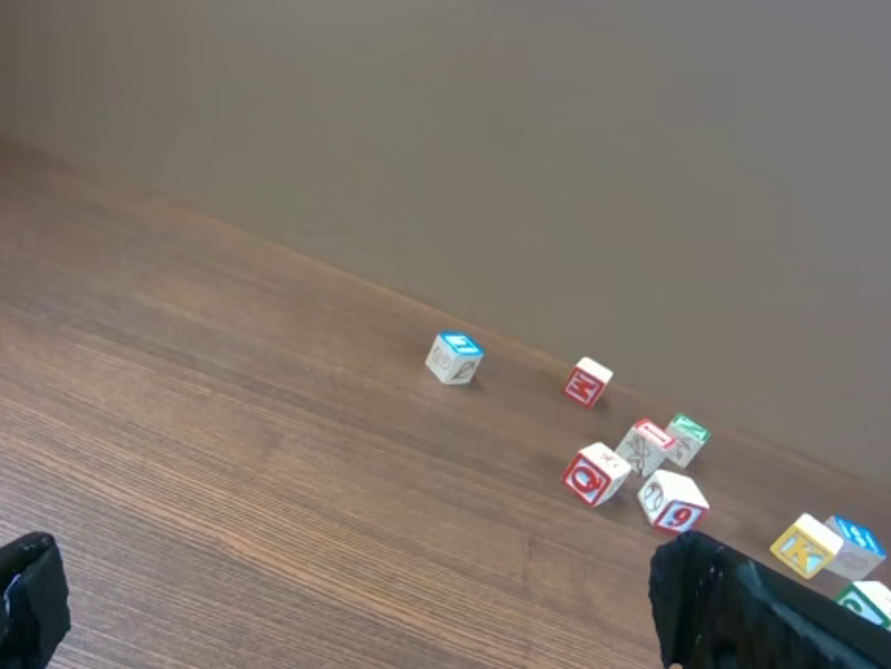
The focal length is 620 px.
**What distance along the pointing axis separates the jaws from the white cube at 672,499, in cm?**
Looks like 26.3 cm.

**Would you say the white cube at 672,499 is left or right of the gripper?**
Pretty sure it's right.

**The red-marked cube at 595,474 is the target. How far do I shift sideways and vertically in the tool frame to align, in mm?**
The alignment correction needed for the red-marked cube at 595,474 in the gripper frame is 153 mm to the right and 194 mm down.

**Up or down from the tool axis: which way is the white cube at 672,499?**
In the gripper frame, the vertical direction toward the white cube at 672,499 is down.

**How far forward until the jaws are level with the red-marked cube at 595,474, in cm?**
27.2 cm.

